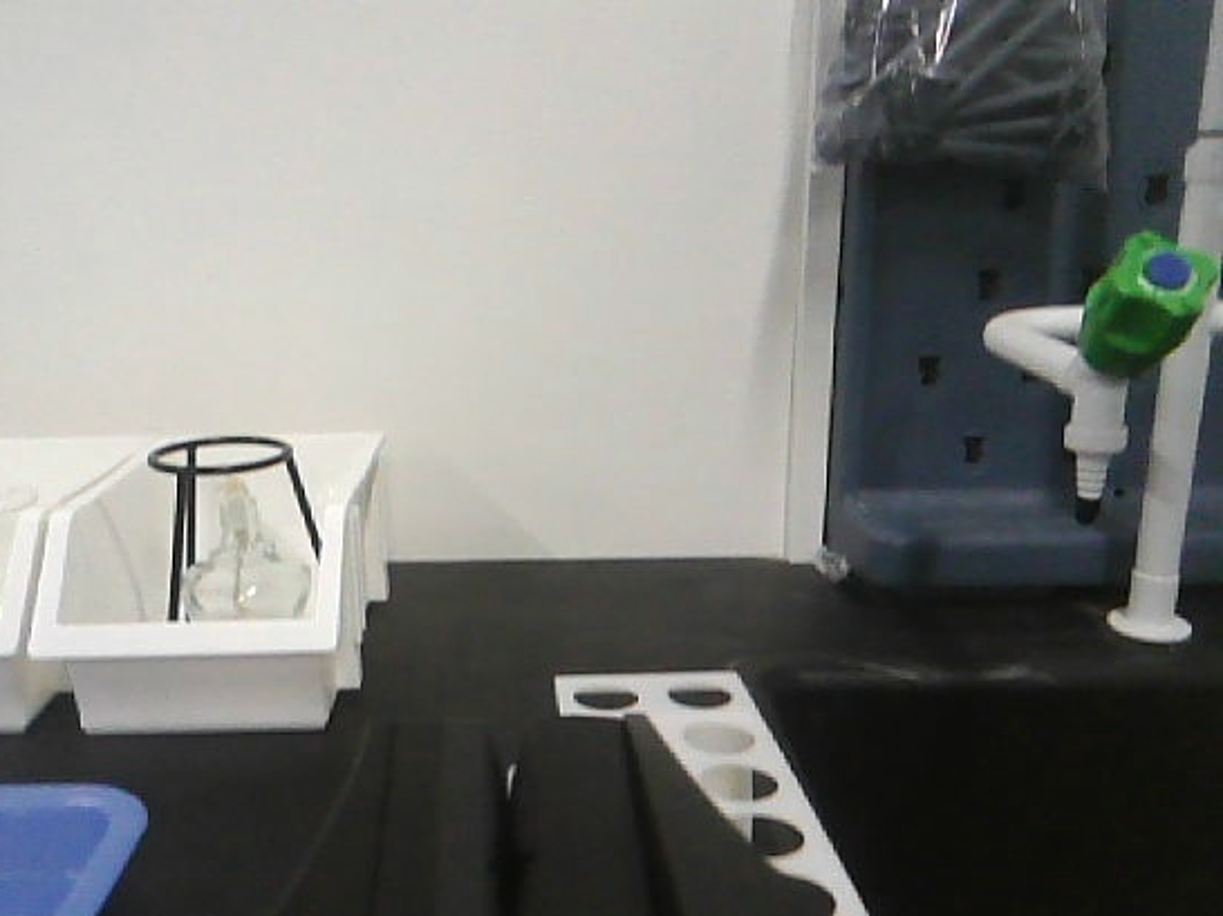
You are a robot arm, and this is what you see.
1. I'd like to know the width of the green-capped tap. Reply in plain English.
About 3.9 cm across.
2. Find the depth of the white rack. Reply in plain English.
The depth is 37.4 cm.
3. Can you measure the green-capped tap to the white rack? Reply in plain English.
Best guess: 24.4 cm.
